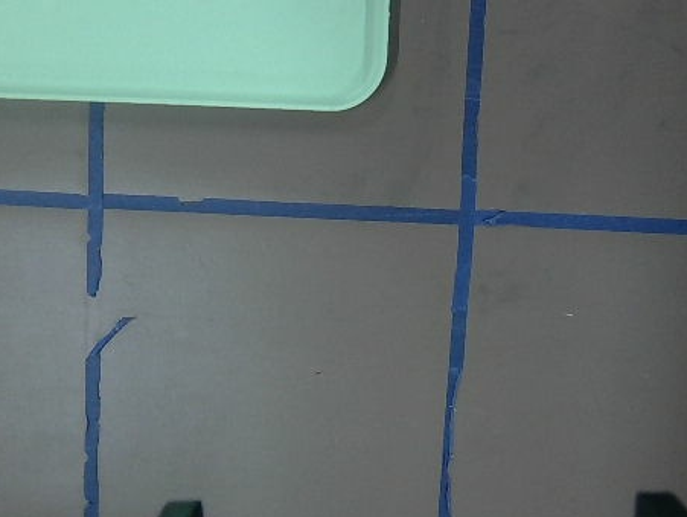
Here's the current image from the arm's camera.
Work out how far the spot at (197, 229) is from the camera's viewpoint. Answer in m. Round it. ~0.46 m
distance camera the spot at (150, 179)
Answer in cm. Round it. ~46 cm
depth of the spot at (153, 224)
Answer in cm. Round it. ~46 cm
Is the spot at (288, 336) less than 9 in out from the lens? nope
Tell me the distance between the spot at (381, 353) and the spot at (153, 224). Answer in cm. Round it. ~17 cm
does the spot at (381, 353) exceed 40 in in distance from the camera nope
